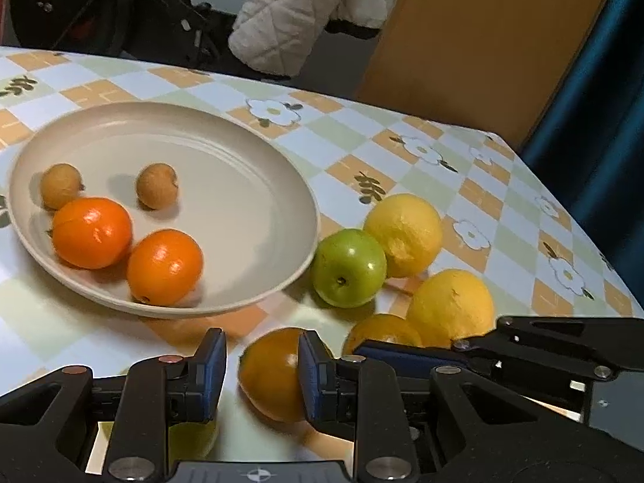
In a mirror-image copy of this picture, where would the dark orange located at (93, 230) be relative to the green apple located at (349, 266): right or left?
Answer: right
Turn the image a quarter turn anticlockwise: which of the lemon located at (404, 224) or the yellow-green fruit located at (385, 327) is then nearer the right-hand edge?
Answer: the yellow-green fruit
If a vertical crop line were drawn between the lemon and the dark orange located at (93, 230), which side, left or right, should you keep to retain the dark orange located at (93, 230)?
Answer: left
